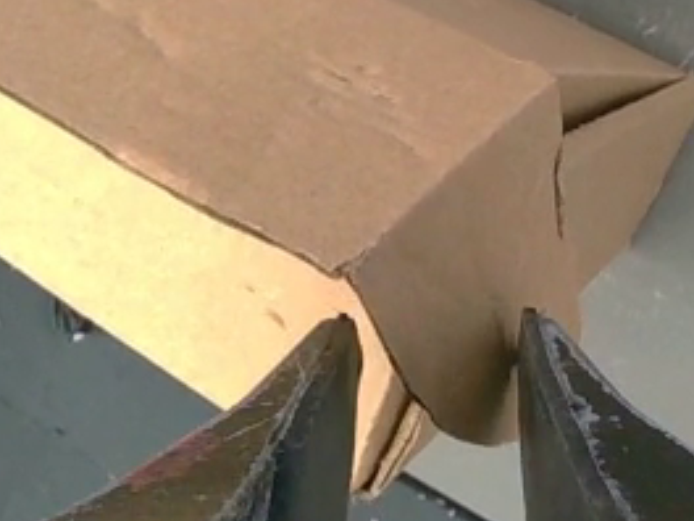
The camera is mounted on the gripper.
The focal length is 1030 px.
**i need the depth for the point at 77,253
In cm, please. Answer in a sentence.**
The depth is 19.3 centimetres.

**Let me know whether the point at 366,280 is farther from the camera than 8.5 centimetres. Answer yes or no.**
yes

**Please report the distance between the lens and the point at 524,96. In cm, please. Tell me briefly.**
Roughly 15.7 centimetres.

**In terms of depth, which comes first from the camera: the point at 487,382 or the point at 159,427? Answer in a sentence.**
I'd say the point at 487,382.

**How far back from the point at 542,459 is the point at 437,106 along the optical axis in cm? Answer in a sentence.**
The point at 437,106 is farther by 4.1 centimetres.

**Could you tell me how far apart the point at 542,459 and the point at 159,427 really are in cm? Tell me briefly.**
Estimated: 32.1 centimetres.

